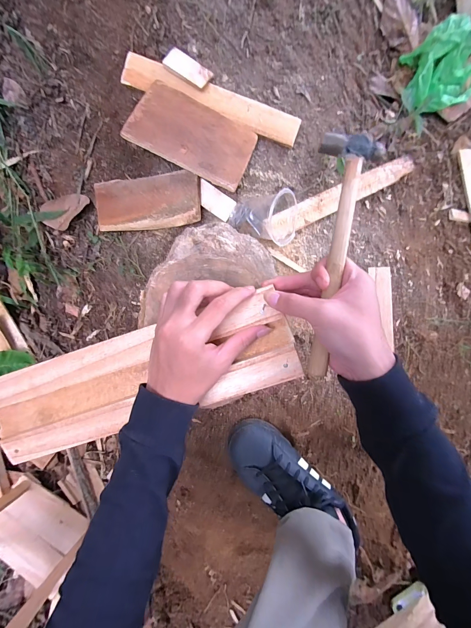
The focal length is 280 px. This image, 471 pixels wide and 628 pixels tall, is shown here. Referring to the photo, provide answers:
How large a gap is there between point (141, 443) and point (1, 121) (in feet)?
2.006

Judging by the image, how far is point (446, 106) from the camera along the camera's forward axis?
0.564 m

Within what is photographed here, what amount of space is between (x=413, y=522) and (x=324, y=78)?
63.1 centimetres

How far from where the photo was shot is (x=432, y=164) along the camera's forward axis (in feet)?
1.965

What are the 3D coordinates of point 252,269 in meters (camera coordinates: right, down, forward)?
(0.020, -0.051, 0.312)

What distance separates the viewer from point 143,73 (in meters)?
0.431

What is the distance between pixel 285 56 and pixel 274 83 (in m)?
0.044

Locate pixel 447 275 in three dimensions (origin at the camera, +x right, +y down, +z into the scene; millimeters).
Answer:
(421, -77, 550)

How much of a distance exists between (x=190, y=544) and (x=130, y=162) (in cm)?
71.8

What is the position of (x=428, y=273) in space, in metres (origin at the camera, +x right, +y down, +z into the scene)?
(0.364, -0.076, 0.523)

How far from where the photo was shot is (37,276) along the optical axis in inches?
24.71

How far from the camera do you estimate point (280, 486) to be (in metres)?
0.440

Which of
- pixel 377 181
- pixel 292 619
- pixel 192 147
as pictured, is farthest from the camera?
pixel 377 181

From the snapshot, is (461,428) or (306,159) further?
(461,428)

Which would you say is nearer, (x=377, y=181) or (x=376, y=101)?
(x=377, y=181)

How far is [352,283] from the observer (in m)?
0.264

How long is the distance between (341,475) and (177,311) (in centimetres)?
48.3

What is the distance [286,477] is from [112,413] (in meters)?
0.288

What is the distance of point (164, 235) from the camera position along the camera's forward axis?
47.5 cm

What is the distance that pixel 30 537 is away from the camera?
0.721m

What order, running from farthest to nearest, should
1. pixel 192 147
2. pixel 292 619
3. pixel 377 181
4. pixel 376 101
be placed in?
1. pixel 376 101
2. pixel 377 181
3. pixel 192 147
4. pixel 292 619

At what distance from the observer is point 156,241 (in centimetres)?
48.1
